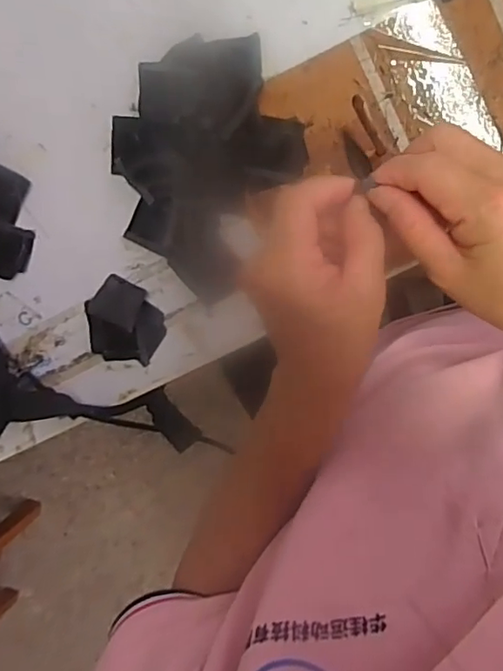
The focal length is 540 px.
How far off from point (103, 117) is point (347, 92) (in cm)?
20.6

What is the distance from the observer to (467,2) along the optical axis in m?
0.347

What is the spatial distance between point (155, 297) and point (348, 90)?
24.0 centimetres

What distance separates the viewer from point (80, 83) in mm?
449

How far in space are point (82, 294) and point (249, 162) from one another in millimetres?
192

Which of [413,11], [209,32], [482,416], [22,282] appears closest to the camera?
[482,416]

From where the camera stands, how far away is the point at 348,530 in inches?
11.45

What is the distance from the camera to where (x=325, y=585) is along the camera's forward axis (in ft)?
0.891

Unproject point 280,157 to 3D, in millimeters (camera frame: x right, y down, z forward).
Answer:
(24, -144, 412)

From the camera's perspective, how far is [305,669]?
0.817ft

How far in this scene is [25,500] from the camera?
1599 millimetres

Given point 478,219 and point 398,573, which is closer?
point 478,219

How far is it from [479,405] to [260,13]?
0.336m

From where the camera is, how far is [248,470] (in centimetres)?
33.4

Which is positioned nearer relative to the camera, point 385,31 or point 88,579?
point 385,31

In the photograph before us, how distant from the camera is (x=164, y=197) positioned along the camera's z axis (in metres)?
0.444

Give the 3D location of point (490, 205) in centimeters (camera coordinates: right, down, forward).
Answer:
(10.1, -5.5, 20.7)

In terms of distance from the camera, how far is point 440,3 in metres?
0.353

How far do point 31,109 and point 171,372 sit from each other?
254mm

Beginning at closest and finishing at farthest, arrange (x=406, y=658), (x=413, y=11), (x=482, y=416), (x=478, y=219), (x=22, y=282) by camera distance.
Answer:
(x=478, y=219) → (x=406, y=658) → (x=482, y=416) → (x=413, y=11) → (x=22, y=282)

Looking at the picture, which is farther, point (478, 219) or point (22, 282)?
point (22, 282)

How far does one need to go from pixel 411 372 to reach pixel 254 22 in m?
0.299

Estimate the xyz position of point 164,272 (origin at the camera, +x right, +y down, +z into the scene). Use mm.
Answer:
(-72, -59, 482)
